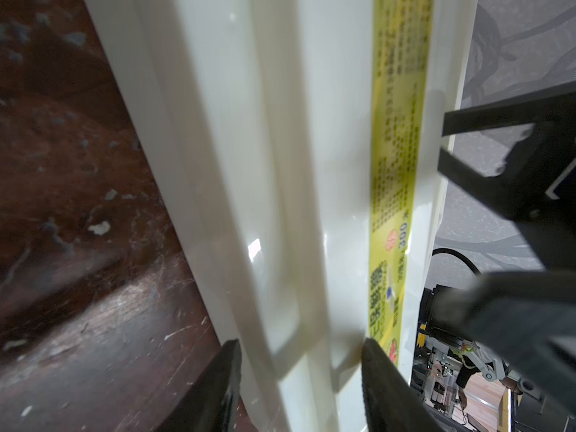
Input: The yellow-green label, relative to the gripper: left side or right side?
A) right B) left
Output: A) right
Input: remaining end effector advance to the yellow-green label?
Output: 10mm
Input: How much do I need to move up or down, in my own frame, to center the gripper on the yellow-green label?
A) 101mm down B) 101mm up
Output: B) 101mm up
